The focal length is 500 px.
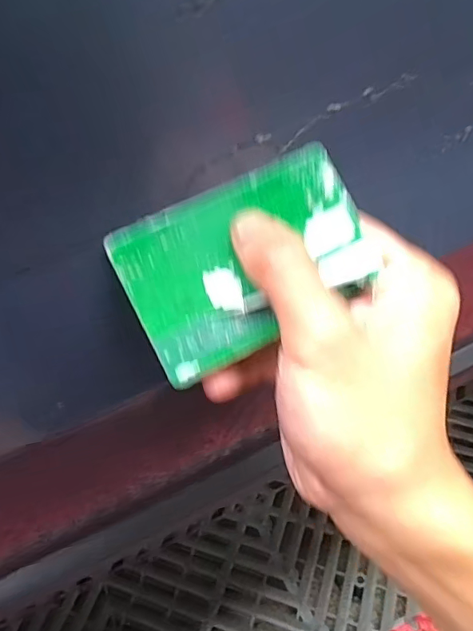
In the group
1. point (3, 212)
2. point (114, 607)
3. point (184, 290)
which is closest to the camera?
point (184, 290)

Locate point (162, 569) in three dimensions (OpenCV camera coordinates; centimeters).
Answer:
(-11.4, 39.3, 77.7)

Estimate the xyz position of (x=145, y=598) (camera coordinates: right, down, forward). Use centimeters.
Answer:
(-13.4, 41.7, 73.9)

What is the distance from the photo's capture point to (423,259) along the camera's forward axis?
0.177 metres

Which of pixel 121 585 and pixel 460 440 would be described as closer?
pixel 121 585

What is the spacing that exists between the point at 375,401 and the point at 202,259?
0.243ft

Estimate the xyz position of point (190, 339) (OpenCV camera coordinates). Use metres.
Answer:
(-0.016, 0.008, 0.172)

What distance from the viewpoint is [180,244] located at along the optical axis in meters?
0.174

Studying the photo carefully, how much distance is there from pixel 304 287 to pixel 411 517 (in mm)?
78

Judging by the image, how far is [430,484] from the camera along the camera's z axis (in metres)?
0.152

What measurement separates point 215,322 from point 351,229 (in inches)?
2.33

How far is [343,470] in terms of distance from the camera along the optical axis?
0.151 metres

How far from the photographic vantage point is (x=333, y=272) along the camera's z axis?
177 millimetres

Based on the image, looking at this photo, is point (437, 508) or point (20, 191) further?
point (20, 191)

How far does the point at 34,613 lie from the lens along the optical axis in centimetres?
73.1

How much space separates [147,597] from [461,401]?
0.648 meters

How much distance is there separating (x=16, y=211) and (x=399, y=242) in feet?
1.790

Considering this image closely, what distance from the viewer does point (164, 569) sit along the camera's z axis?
0.777 meters

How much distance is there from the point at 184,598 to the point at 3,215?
594mm

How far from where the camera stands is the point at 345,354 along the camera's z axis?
0.149m

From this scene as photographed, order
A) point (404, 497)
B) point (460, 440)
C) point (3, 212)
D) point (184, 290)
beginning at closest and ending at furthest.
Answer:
point (404, 497)
point (184, 290)
point (3, 212)
point (460, 440)

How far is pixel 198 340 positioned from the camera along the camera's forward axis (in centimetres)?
17.2

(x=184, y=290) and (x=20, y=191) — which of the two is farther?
(x=20, y=191)
